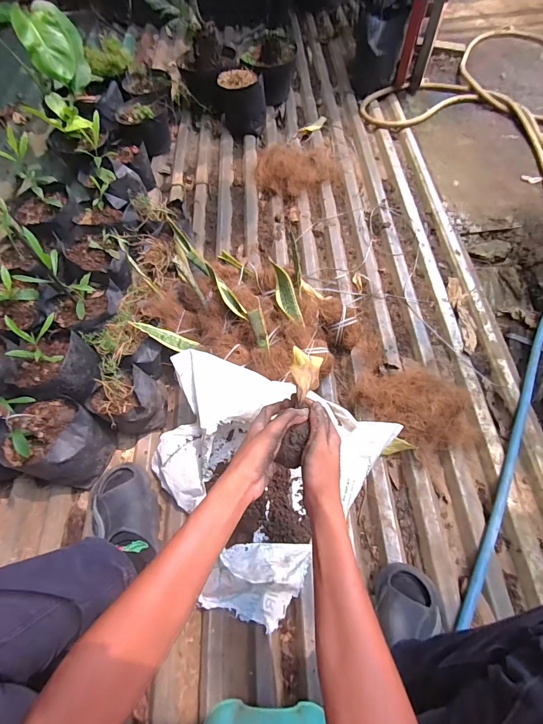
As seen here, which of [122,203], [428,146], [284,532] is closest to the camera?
[284,532]

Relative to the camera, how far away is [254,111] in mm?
1234

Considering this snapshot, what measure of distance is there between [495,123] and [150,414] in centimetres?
152.3

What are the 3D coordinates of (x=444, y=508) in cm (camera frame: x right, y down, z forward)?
(34.4, 29.2, 71.2)

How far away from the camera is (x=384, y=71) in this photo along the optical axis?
1.323 m

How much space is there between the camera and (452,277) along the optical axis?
0.979 metres

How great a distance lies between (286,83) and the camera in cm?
129.7

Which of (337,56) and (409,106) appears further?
(337,56)

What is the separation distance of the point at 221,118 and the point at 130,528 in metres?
1.346

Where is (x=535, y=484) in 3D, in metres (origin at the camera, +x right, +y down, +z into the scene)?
(0.525, 0.244, 0.713)

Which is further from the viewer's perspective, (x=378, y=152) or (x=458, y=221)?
(x=378, y=152)

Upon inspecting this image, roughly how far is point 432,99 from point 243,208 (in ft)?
2.897

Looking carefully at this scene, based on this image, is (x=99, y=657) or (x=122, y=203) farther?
(x=122, y=203)

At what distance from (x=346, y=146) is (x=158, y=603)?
4.537ft

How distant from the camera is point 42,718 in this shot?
27.2cm

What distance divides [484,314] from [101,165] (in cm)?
107.9

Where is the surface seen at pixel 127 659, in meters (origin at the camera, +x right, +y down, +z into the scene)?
(-0.125, 0.259, 0.308)

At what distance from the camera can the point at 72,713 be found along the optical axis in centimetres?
27.8

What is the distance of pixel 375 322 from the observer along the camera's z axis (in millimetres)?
903

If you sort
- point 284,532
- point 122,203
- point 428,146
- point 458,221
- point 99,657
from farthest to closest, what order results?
point 428,146
point 458,221
point 122,203
point 284,532
point 99,657

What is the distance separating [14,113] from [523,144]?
1.818m

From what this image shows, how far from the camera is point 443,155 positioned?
3.971ft

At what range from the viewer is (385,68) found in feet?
4.323
